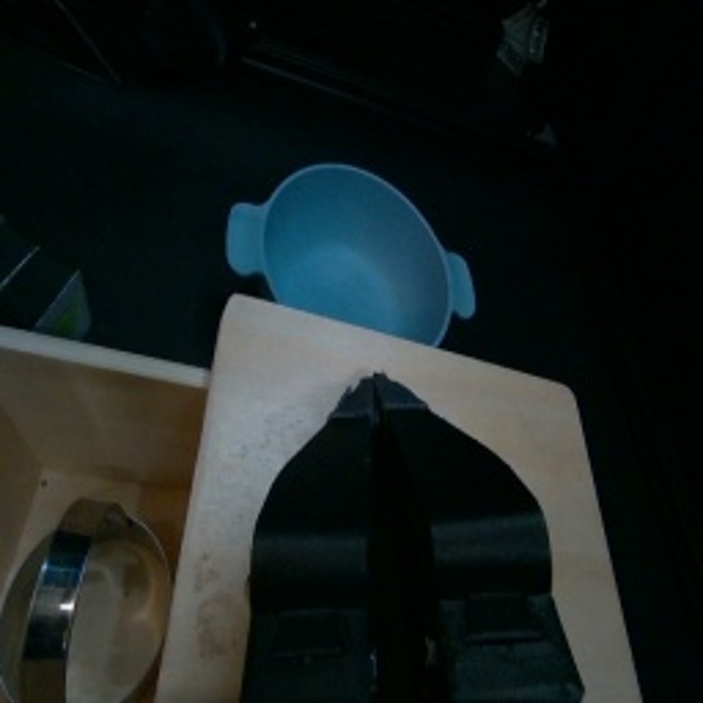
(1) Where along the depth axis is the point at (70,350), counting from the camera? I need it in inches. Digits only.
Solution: 6.3
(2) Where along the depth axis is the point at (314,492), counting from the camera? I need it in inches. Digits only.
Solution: 3.2
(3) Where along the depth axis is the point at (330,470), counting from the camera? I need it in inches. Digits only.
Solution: 3.5
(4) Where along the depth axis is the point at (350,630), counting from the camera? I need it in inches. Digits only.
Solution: 2.7
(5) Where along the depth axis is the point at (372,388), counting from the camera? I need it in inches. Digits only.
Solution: 5.1
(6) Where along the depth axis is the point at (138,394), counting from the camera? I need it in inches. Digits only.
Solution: 6.7
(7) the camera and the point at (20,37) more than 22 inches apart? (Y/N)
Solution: N
